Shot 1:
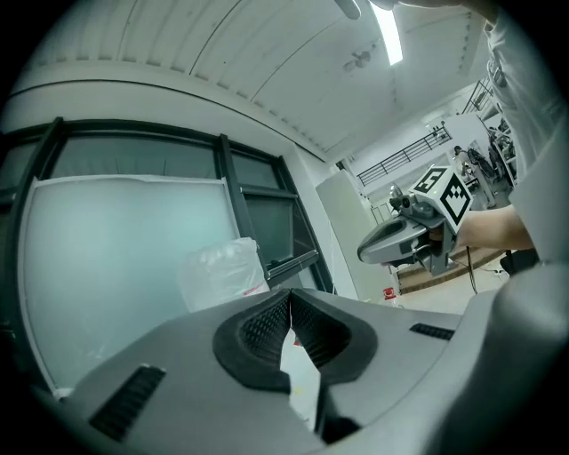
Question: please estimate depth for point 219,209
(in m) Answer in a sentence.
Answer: The depth of point 219,209 is 1.05 m.

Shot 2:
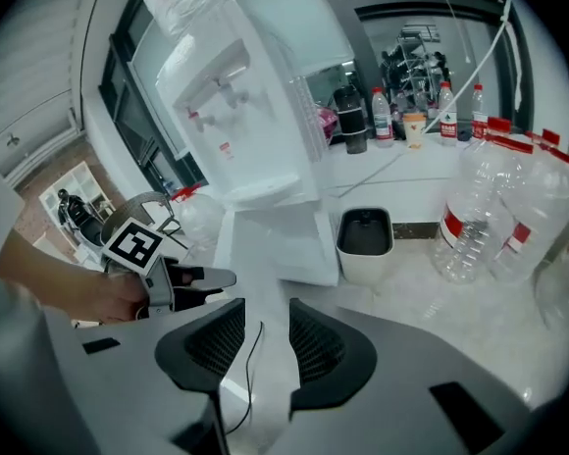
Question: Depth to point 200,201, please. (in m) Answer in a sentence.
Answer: Seen from the camera, point 200,201 lies at a depth of 0.74 m.

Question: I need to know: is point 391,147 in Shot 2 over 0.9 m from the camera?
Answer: no

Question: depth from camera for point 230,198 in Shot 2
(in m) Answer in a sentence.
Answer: The camera sees point 230,198 in Shot 2 at a depth of 0.40 m.

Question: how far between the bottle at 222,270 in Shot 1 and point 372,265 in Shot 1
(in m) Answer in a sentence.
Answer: The 3D distance between the bottle at 222,270 in Shot 1 and point 372,265 in Shot 1 comes to 1.58 m.

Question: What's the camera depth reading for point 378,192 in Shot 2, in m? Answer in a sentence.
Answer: The range from the camera to point 378,192 in Shot 2 is 0.54 m.

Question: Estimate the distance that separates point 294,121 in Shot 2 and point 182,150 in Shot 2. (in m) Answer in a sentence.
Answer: The distance from point 294,121 in Shot 2 to point 182,150 in Shot 2 is 1.51 m.

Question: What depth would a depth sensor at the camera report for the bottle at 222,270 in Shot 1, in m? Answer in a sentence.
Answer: In camera coordinates, the bottle at 222,270 in Shot 1 has a depth of 0.32 m.

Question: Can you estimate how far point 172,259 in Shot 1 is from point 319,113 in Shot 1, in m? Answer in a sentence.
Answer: Measured in 3D, the distance from point 319,113 in Shot 1 to point 172,259 in Shot 1 is 2.46 m.

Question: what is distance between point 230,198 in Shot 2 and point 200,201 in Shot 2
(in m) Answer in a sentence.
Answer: Going straight from point 230,198 in Shot 2 to point 200,201 in Shot 2 covers 0.47 m.

